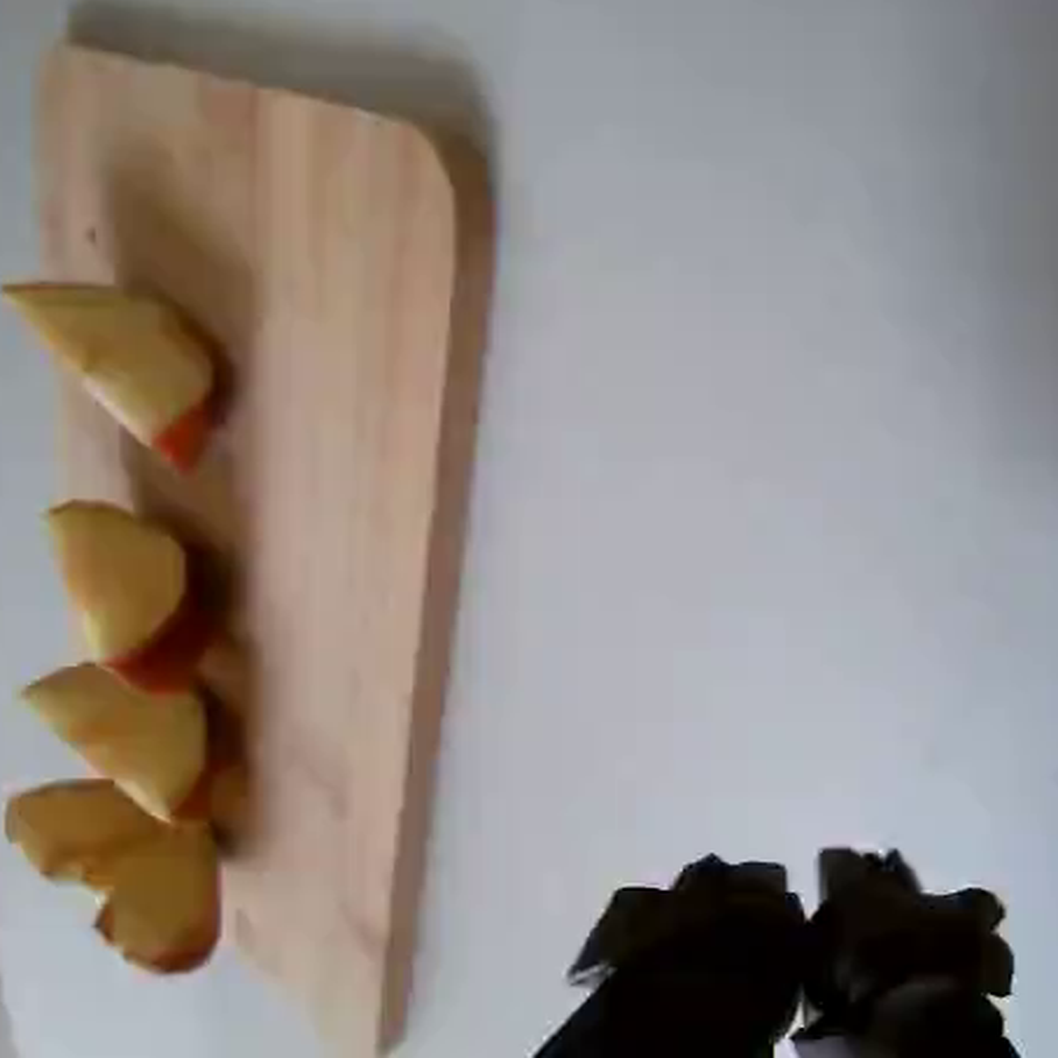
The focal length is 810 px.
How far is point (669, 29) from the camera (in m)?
0.120
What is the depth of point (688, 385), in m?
0.133
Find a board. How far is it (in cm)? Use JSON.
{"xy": [360, 406], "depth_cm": 16.7}
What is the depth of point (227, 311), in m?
0.183
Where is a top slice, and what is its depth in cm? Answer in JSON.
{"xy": [117, 350], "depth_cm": 18.1}
